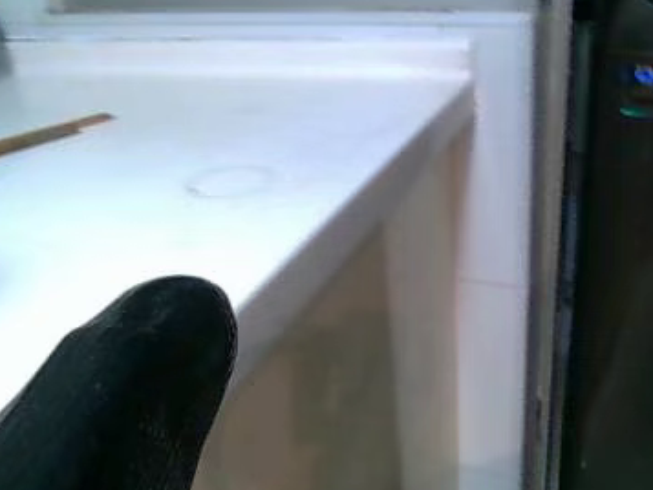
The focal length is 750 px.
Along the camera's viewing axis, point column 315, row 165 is 0.49 meters out.
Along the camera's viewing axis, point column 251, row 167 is 0.49 meters out.
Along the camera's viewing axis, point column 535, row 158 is 0.69 meters out.
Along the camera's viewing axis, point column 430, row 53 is 0.66 meters out.
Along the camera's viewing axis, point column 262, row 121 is 0.58 meters out.
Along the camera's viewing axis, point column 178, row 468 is 0.08 meters out.
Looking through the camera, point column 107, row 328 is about 0.09 meters away.
